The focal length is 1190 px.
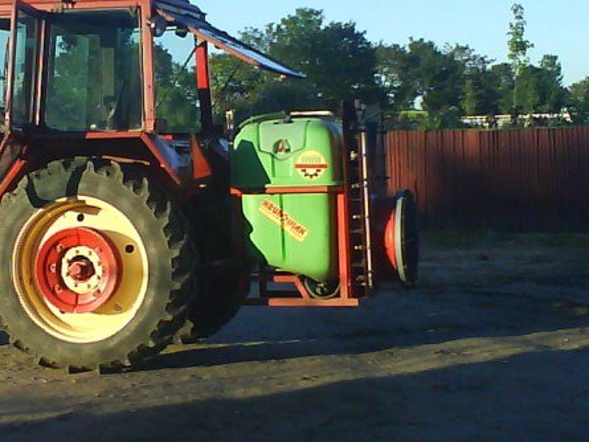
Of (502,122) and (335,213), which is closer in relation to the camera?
(335,213)

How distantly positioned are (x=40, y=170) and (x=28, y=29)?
1109 millimetres

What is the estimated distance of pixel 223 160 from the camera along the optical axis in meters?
9.72

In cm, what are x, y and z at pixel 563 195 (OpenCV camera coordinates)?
(469, -46, 2170)

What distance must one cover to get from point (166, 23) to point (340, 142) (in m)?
1.62

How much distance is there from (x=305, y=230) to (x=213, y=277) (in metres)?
0.93

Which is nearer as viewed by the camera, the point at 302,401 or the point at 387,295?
the point at 302,401

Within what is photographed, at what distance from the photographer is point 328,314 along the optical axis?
1235cm

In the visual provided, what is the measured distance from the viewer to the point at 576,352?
983cm

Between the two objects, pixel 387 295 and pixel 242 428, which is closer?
pixel 242 428

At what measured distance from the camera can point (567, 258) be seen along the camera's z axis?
18.1 metres

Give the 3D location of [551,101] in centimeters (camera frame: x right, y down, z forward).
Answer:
(701, -331, 3388)

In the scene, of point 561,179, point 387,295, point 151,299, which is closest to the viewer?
point 151,299

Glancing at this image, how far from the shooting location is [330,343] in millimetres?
10453

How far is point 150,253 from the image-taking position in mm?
8620

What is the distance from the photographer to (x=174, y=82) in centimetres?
943

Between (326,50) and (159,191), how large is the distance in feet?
64.5

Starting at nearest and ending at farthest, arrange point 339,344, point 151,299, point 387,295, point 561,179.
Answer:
point 151,299, point 339,344, point 387,295, point 561,179

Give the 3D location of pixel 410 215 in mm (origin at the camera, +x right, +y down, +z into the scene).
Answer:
(936, -50, 9877)

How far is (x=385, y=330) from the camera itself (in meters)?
11.2

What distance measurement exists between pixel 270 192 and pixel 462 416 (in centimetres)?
239

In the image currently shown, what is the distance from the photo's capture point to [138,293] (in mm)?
8954

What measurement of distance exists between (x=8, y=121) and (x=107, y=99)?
0.79m
